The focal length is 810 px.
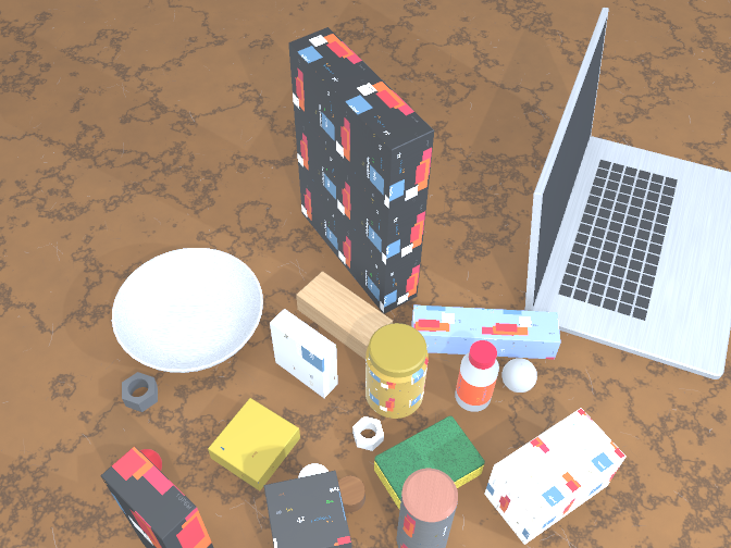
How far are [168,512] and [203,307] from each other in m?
0.388

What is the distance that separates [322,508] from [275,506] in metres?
0.044

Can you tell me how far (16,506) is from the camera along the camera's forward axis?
2.907 feet

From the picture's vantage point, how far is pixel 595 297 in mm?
1051

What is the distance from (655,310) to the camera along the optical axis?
1041mm

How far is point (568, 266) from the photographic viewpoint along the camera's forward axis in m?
1.080

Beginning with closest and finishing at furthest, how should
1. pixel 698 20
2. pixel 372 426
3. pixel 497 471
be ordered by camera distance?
pixel 497 471, pixel 372 426, pixel 698 20

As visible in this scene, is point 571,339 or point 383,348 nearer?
point 383,348

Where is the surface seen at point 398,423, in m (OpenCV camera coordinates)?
(0.039, 0.176, 0.953)

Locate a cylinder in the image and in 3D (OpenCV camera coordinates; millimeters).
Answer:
(351, 493), at (-15, 238, 877)

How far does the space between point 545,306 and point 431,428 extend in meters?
0.243

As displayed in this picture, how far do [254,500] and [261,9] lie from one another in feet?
2.998

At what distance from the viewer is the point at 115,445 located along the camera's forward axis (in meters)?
0.932

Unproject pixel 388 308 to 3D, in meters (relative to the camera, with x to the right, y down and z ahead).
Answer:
(0.030, 0.044, 1.042)

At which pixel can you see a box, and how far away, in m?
[553, 474], 0.834 m

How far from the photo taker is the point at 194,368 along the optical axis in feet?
3.097

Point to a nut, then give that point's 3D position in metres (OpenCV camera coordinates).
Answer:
[368, 425], at (0.003, 0.177, 0.942)

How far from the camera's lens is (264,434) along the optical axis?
913 mm

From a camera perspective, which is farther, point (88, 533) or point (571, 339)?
point (571, 339)

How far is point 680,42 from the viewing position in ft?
4.562
